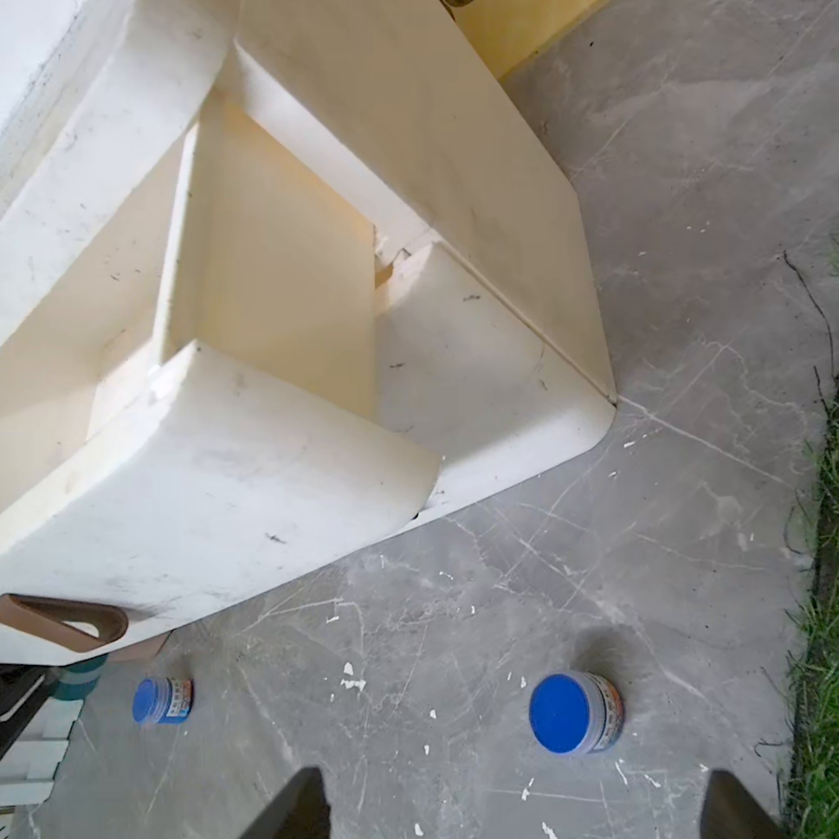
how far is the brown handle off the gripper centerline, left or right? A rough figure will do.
left 15 centimeters

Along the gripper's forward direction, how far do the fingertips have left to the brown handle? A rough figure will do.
9 centimeters

